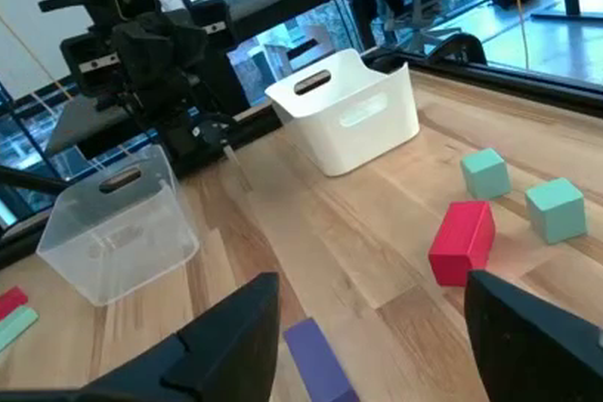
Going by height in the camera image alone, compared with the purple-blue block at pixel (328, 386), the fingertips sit higher.
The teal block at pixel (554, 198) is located 26 centimeters from the end effector's fingertips.
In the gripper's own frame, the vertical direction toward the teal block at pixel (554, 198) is down.
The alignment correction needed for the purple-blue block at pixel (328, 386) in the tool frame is 1 centimeter to the left and 14 centimeters down.
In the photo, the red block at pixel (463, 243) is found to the right of the gripper.
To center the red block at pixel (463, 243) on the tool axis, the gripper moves 8 centimeters right and 8 centimeters down.
